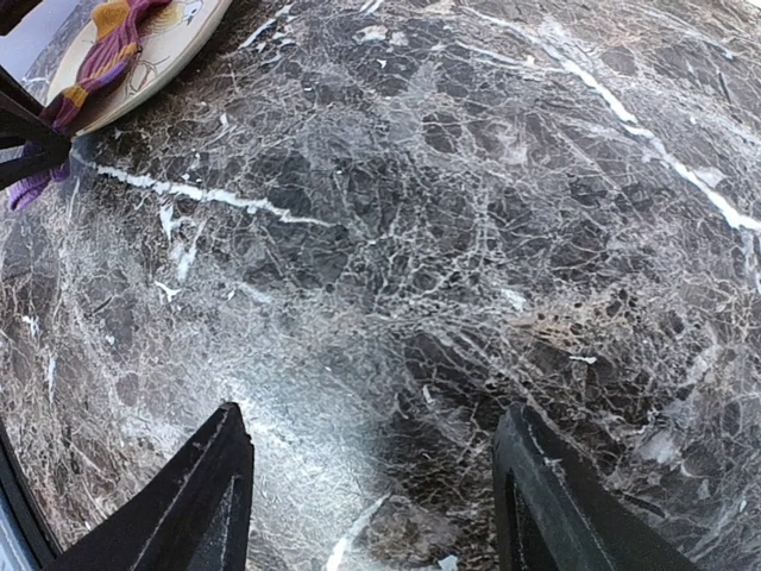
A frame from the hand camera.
The along-axis distance from the fingertips to the sock at (101, 55) works out to 224 mm.
With respect to the gripper tips, the lateral displacement of the sock at (101, 55) is 198 mm to the left.
